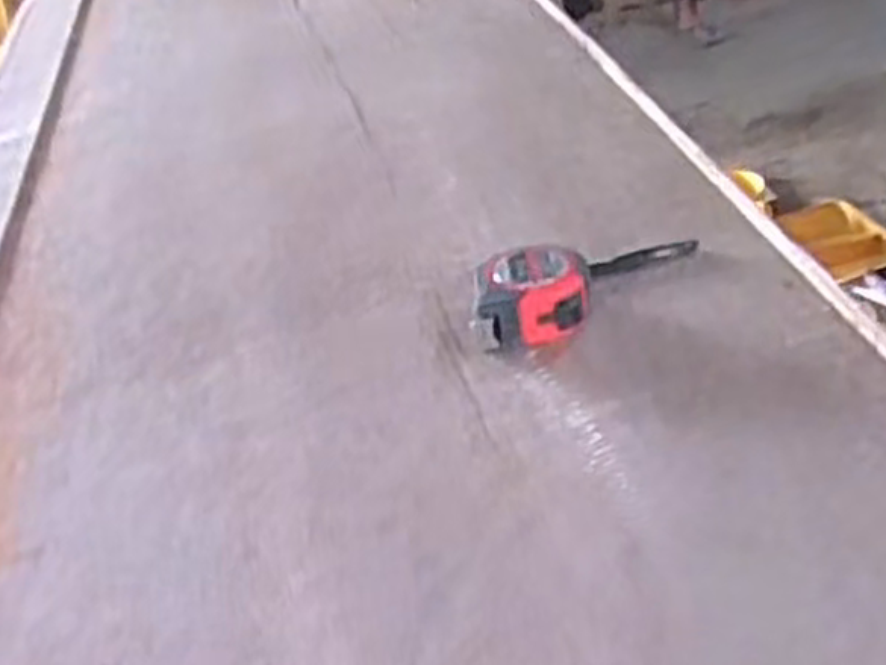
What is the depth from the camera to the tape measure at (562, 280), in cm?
68.3
